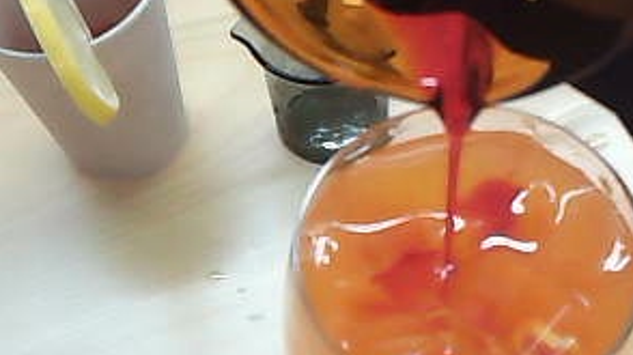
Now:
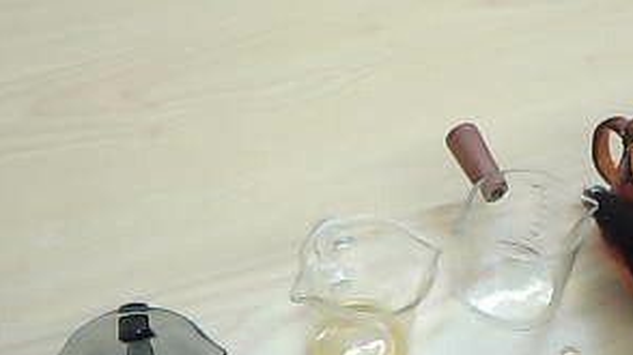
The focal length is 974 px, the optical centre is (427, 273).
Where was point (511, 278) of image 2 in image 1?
out of view
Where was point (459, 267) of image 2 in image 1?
out of view
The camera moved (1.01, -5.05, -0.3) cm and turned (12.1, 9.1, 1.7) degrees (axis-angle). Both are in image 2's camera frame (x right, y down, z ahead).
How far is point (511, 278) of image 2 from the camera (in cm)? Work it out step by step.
Match in image 1: out of view, so can't triangulate
Depth by eye ≈ 51.5 cm
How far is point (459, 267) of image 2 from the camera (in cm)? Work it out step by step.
Match in image 1: out of view, so can't triangulate
Depth by eye ≈ 51.6 cm
